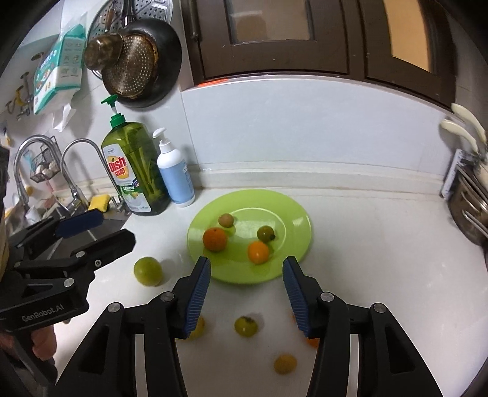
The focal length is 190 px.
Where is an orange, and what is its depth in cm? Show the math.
Location: (214, 239)
Opposite edges: (202, 239), (227, 239)
Apparent span = 227 - 202 = 25 px
Real span ~ 4.0 cm
Distance = focal length * real span / apparent span = 190 * 4.0 / 25 = 30.4 cm
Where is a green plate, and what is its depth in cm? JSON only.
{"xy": [255, 208], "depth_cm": 38.6}
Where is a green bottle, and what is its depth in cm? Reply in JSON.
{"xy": [127, 148], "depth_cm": 30.4}
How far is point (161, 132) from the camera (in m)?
0.316
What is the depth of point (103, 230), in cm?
45.2
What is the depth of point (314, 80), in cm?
28.0
